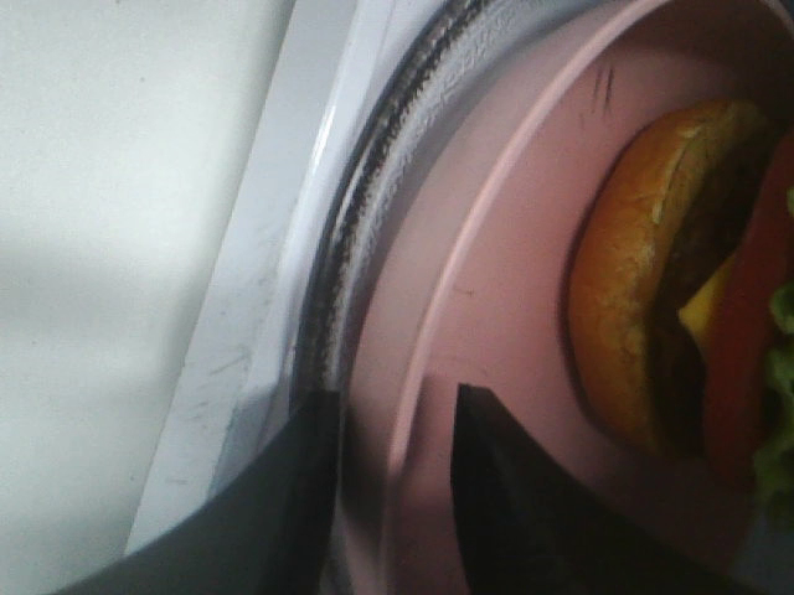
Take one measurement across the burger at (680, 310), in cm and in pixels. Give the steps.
Actual size ≈ 9.5 cm
Edge pixels: (680, 110), (680, 456)
Apparent size = 456 − 110 = 346 px
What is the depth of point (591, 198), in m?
0.170
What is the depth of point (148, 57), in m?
0.146
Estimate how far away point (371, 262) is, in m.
0.124
